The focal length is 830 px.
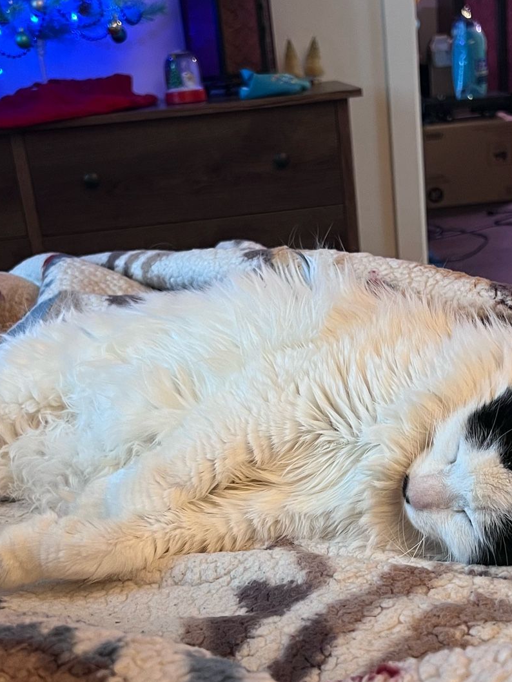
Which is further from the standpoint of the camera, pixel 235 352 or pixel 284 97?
pixel 284 97

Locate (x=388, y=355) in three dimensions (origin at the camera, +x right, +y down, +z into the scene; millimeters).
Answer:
(181, 20, 1117)

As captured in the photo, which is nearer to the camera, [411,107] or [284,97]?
[284,97]

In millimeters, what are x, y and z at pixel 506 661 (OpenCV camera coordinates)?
(169, 216, 544)

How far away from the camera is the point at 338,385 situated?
1.11 meters

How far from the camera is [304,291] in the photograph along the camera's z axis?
1.27m

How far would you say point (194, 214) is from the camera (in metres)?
2.58

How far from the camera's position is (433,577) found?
806 mm

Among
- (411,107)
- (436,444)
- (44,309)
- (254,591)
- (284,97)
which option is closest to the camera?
(254,591)

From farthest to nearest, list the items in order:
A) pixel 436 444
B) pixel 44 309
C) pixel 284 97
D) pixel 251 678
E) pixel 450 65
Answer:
1. pixel 450 65
2. pixel 284 97
3. pixel 44 309
4. pixel 436 444
5. pixel 251 678

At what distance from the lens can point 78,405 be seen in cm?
124

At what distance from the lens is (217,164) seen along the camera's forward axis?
2.54 m

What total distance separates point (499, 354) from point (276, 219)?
5.15 feet

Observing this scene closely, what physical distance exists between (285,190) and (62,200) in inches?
26.6

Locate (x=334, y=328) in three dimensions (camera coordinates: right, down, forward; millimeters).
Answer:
(115, -18, 1189)

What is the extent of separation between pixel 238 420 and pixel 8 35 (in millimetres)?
2142

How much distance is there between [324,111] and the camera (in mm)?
2507

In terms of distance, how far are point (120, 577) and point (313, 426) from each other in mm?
313

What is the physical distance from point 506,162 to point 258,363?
4166mm

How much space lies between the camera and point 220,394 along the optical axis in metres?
1.13

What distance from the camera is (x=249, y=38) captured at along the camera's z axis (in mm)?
2795

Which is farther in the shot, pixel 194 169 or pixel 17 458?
pixel 194 169

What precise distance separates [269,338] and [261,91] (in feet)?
5.04
